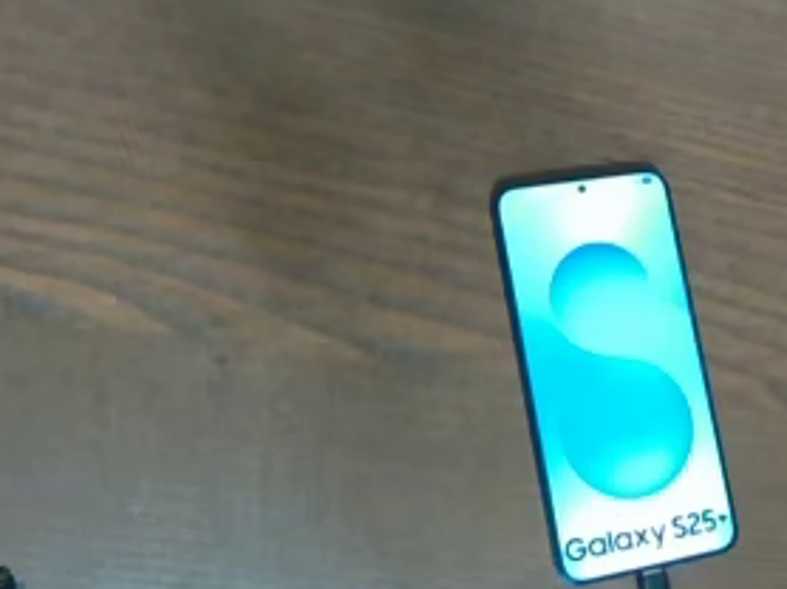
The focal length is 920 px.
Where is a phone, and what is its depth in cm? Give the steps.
Position in the image: (638, 508)
Opposite edges: (575, 172), (650, 567)
Span in pixels = sqrt((650 - 575)^2 + (567 - 172)^2) = 402 px
Physical span: about 15.8 cm
Distance from the camera = focal length * physical span / span in pixels = 920 * 15.8 / 402 = 36.2 cm
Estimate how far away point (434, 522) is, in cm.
34.8
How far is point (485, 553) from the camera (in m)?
0.350
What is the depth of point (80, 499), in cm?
32.3
